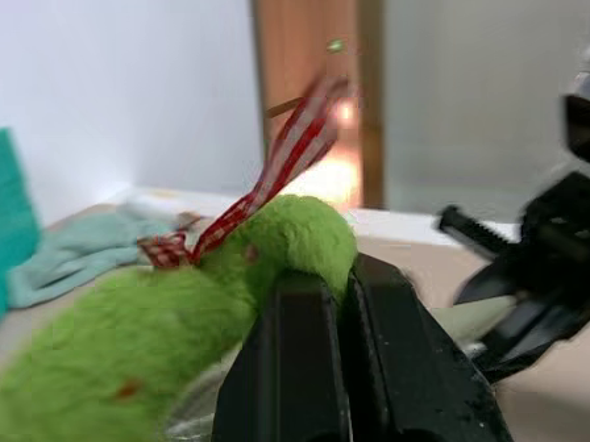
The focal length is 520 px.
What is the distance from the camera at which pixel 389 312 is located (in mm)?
72

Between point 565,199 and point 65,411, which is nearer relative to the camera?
point 65,411

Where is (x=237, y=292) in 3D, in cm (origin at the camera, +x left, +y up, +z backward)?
(1.0, -1.3, -9.4)

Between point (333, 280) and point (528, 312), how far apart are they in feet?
0.418

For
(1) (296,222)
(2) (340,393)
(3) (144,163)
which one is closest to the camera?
(2) (340,393)

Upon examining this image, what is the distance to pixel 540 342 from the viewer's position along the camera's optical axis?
0.576 feet

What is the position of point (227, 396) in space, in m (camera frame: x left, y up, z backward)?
(0.008, -0.021, -0.062)

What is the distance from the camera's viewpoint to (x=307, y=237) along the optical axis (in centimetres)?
8.7

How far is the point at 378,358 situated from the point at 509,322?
130 millimetres

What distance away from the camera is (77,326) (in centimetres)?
8.8

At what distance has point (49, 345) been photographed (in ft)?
0.283

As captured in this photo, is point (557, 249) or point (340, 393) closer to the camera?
point (340, 393)

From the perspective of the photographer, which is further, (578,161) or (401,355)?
(578,161)

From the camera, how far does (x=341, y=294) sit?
8.2 cm

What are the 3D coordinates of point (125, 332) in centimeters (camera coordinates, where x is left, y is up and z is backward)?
(2.8, -1.9, -8.6)

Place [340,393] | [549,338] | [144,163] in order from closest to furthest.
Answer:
[340,393], [549,338], [144,163]

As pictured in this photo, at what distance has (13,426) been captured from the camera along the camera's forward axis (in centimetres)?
7.6

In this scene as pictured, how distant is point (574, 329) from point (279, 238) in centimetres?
14.5

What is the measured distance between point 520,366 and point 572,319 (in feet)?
0.094

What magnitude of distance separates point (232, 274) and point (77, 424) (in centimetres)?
3.6

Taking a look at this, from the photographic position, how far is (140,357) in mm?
84

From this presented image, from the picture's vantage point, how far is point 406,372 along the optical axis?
0.207 ft

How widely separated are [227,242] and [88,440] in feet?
0.132
